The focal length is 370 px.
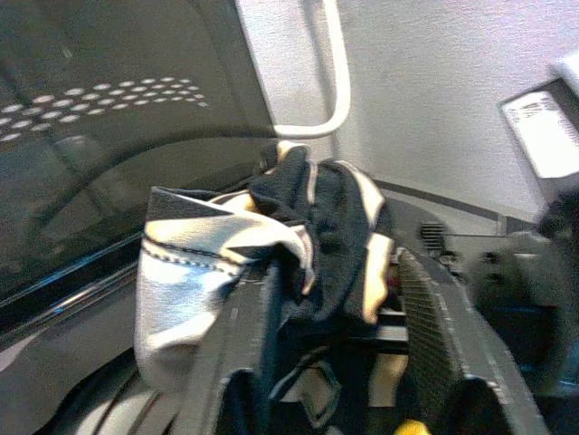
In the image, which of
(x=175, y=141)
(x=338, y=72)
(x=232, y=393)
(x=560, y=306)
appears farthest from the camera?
(x=338, y=72)

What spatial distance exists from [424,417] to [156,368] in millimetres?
70

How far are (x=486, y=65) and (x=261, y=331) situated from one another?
68.8cm

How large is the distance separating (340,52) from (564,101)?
0.613 metres

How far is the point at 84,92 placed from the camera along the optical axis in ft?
1.101

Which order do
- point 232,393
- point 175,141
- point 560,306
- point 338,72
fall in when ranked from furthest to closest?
point 338,72 > point 175,141 > point 560,306 > point 232,393

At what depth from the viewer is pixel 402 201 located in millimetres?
379

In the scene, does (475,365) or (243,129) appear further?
(243,129)

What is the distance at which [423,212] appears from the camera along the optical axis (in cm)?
36.2

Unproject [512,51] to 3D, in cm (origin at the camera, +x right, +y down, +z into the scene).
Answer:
(35.0, -26.2, 57.8)

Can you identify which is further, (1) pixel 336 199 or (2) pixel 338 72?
(2) pixel 338 72

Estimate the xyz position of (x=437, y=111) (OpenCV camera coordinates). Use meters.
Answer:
(0.282, -0.202, 0.710)

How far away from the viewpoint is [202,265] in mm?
94

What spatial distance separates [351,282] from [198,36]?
37.7 centimetres

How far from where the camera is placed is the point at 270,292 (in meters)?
0.086

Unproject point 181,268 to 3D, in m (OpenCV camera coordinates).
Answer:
(-0.029, 0.013, 0.095)

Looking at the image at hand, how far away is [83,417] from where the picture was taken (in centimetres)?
32.2

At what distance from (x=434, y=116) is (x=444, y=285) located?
712 mm

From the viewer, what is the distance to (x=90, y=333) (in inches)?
12.83

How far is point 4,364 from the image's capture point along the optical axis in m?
0.282

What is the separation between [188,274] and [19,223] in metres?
0.300

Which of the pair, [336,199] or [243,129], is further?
[243,129]

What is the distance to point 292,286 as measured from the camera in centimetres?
10.7
